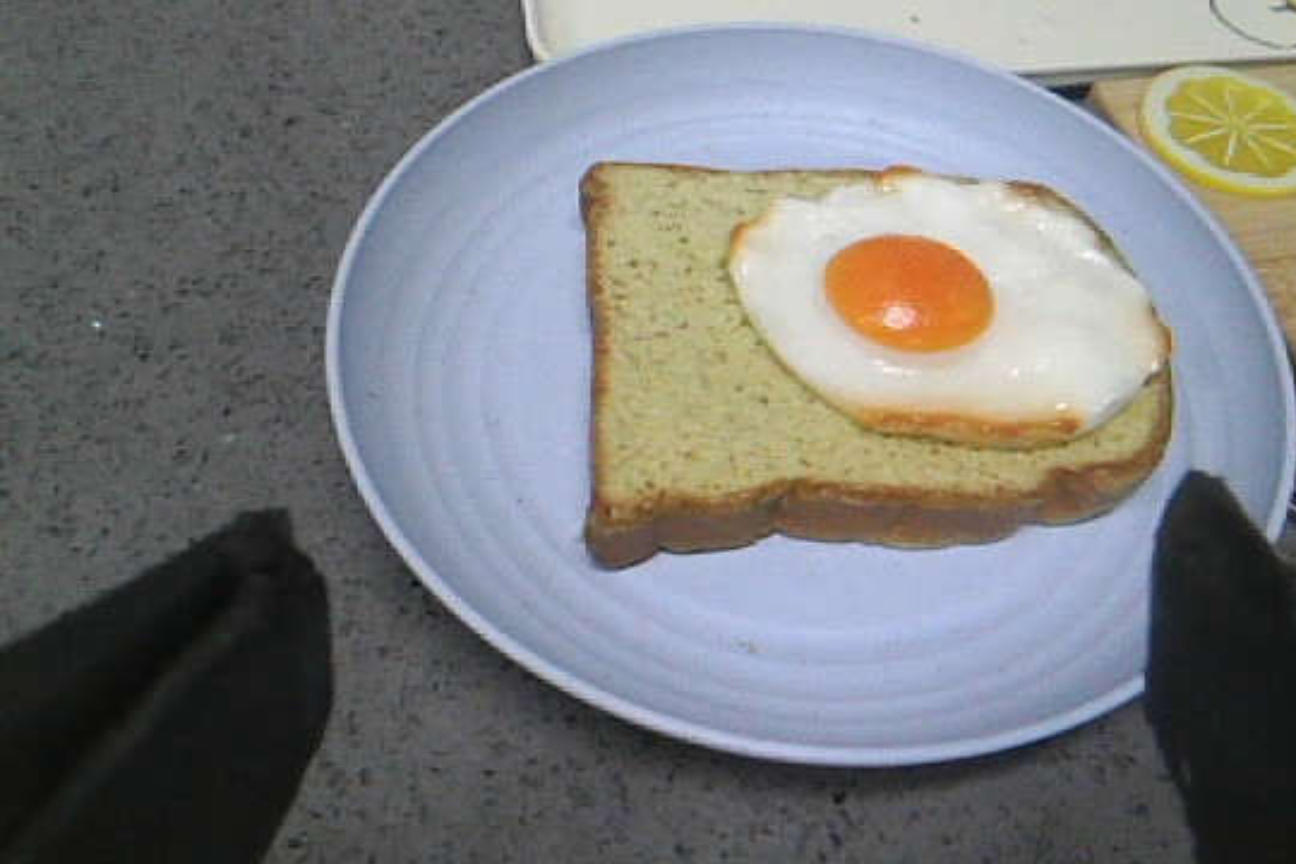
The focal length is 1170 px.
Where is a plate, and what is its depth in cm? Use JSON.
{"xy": [781, 649], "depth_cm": 24.8}
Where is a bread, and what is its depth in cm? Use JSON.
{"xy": [716, 452], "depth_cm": 25.6}
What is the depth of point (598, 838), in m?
0.224
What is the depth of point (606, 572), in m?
0.254
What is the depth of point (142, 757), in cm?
7.4
